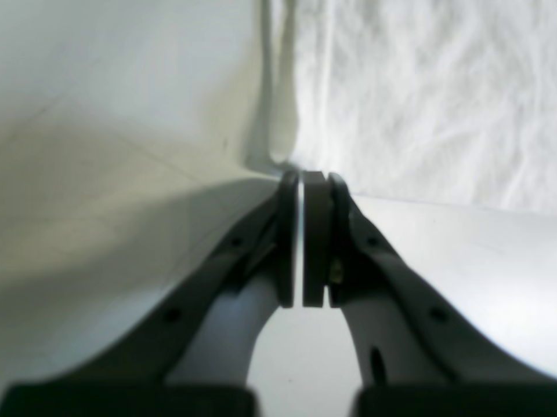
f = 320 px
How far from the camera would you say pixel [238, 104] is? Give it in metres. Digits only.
0.114
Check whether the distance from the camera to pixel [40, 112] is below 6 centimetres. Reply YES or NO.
NO
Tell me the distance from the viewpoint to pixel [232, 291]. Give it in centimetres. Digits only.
7.3
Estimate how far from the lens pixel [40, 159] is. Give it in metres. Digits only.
0.094
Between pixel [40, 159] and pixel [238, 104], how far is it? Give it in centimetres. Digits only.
6.0
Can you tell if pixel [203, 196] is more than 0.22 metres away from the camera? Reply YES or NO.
NO
